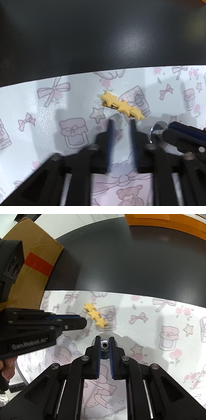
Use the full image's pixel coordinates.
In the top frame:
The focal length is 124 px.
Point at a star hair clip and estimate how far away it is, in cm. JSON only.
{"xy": [122, 106], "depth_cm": 14.3}
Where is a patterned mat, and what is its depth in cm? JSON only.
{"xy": [38, 119], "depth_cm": 11.7}
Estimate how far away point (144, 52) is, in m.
0.165
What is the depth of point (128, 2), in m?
0.161
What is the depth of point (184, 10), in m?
0.209
